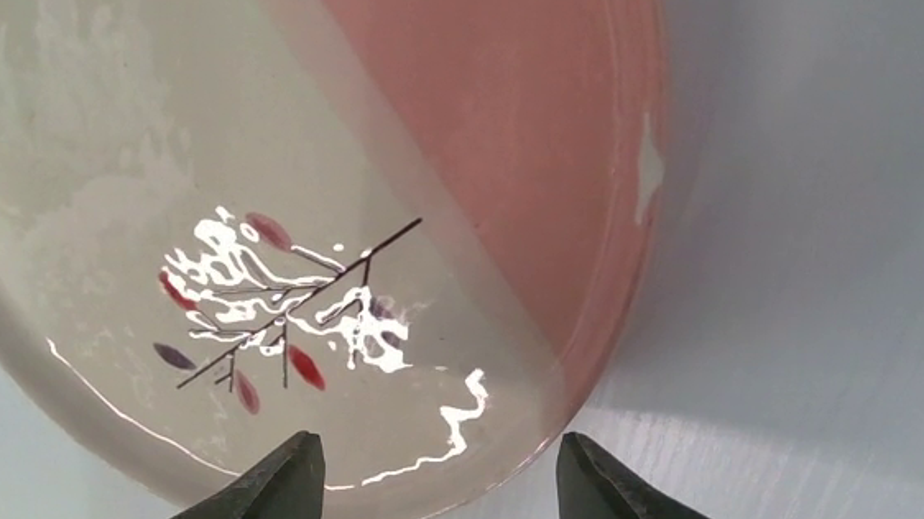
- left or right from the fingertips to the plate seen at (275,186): left
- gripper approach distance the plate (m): 0.053
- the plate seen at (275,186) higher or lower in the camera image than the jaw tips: higher
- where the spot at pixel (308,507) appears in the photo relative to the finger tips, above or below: below
